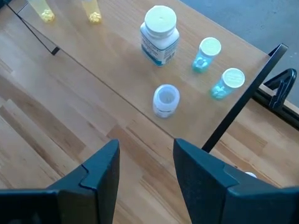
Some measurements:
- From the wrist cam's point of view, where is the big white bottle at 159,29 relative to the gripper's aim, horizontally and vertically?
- 0.025 m right and 0.066 m up
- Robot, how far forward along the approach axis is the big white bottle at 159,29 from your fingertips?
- 0.172 m
